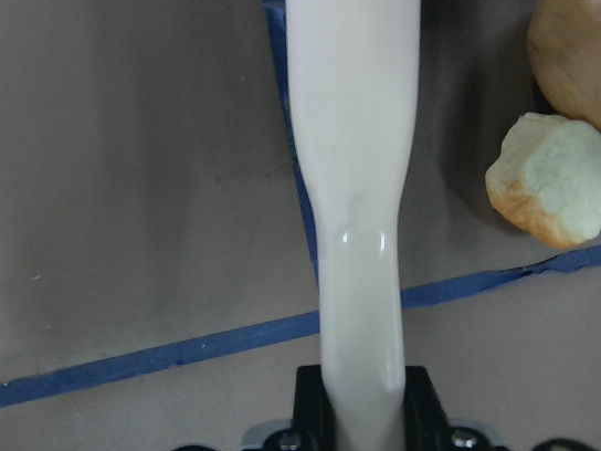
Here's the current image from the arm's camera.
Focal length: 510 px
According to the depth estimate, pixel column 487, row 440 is 4.5 inches from the camera.
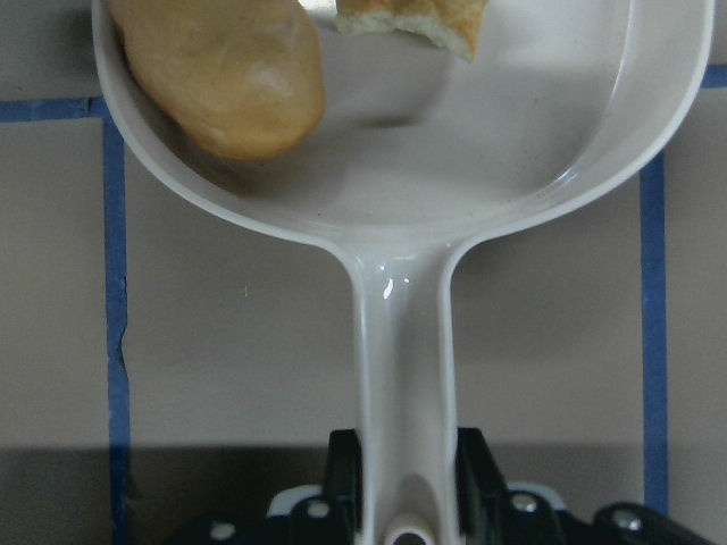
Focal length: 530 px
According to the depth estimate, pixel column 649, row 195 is 9.0 inches from the camera.
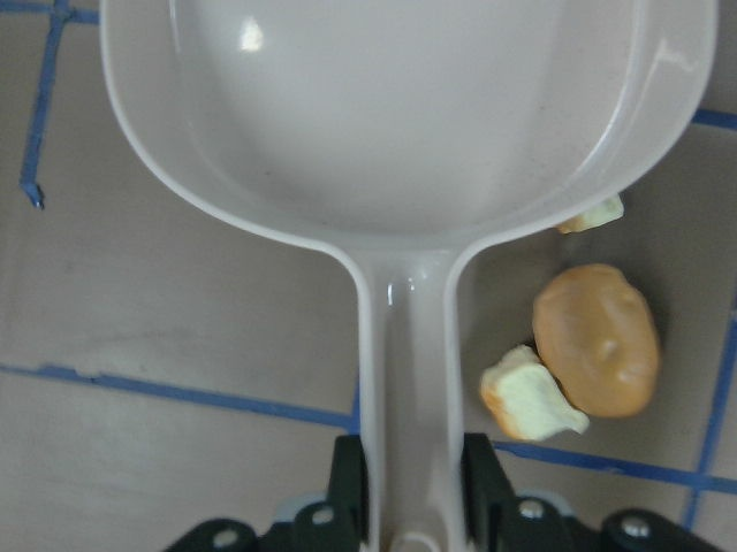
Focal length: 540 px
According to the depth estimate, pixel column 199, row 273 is 14.8 inches from the camera.
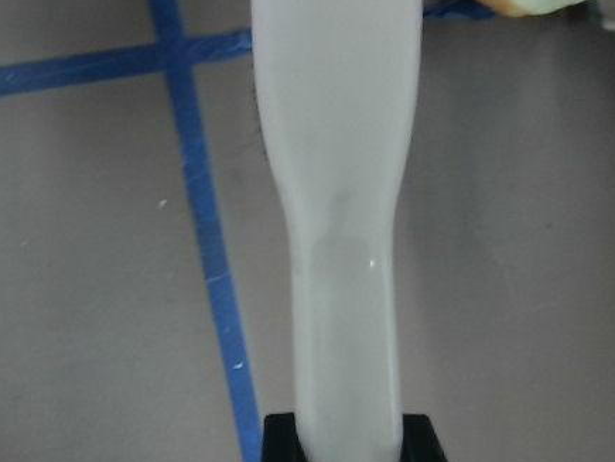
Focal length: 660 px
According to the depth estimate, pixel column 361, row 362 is 5.4 inches from the camera.
